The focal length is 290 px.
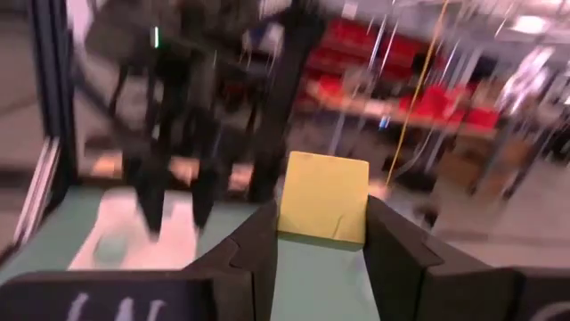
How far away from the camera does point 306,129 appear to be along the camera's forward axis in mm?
3815

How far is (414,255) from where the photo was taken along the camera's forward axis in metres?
0.064

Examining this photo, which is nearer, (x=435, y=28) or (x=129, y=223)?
(x=129, y=223)

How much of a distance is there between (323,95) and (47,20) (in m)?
2.173

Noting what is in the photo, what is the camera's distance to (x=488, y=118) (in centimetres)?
266.4

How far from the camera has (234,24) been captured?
32.2 centimetres

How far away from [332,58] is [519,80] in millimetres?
2243

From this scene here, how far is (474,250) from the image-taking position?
2.207 metres

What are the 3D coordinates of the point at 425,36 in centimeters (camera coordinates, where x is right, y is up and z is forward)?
(198.4, 179.0, 407.0)

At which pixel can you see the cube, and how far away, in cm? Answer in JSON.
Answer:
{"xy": [324, 196], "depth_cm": 9.8}

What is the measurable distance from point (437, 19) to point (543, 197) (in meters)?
2.713

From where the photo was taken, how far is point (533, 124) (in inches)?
117.45

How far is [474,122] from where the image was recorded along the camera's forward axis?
268.3 centimetres

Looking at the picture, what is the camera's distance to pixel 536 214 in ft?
10.157

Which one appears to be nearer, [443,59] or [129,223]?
[129,223]

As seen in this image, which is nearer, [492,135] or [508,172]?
[492,135]

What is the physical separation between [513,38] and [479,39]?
384 mm

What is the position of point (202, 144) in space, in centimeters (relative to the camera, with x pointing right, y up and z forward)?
(-8.8, 1.9, 30.2)
